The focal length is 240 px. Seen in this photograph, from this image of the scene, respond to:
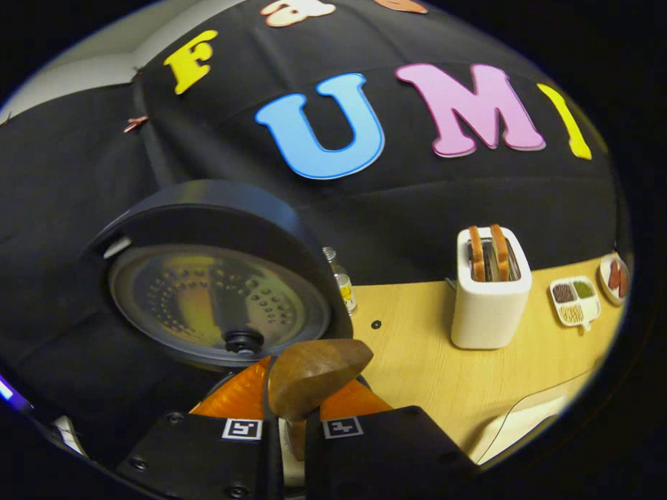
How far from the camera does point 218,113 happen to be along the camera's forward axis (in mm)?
521

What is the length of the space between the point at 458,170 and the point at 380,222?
304 mm

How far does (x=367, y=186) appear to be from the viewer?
24.99 inches

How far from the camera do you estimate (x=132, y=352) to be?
614 millimetres

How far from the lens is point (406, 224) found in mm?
668

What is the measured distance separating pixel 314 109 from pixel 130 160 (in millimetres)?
710

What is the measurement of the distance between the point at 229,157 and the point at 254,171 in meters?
0.10

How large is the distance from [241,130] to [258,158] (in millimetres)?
117

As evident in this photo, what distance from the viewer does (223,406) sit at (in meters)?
0.07

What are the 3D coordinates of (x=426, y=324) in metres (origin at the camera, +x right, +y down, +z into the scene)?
(0.213, 0.179, 0.455)

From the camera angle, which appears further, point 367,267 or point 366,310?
point 367,267

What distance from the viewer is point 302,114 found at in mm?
542

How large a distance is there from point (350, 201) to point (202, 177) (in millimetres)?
476

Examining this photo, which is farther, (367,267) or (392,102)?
(367,267)

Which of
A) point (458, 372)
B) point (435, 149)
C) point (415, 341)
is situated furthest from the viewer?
point (435, 149)

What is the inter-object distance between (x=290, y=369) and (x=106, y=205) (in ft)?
3.60

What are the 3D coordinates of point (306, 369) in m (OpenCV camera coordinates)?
(-0.008, 0.050, 0.075)

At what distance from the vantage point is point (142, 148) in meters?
0.53

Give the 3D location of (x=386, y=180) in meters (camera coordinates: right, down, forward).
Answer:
(0.154, -0.217, 0.602)

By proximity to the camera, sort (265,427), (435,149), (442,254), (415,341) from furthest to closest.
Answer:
(442,254) > (435,149) > (415,341) > (265,427)

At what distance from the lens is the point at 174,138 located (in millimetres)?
541

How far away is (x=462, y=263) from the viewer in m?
0.37

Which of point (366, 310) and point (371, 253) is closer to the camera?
point (366, 310)
